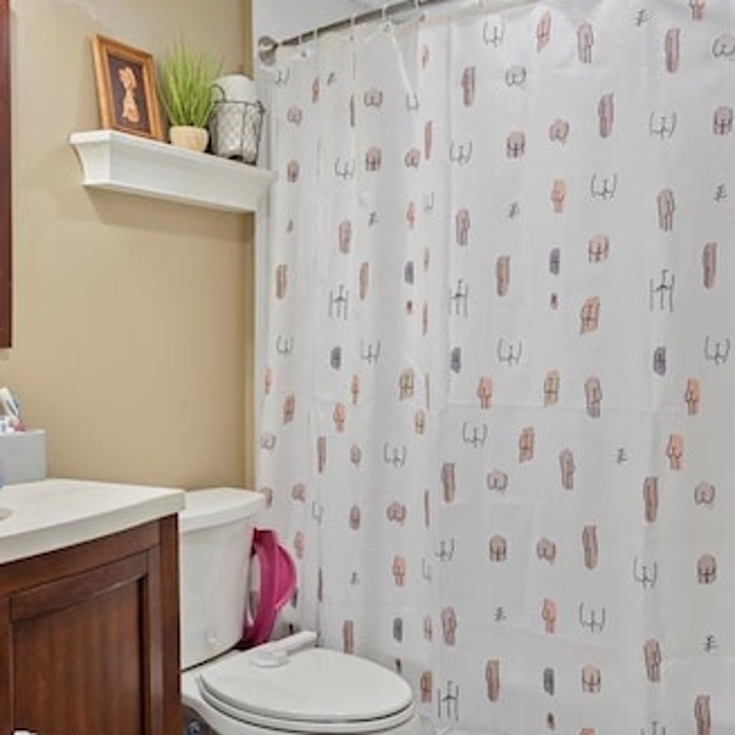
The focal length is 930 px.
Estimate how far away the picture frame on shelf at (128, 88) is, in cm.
227.7
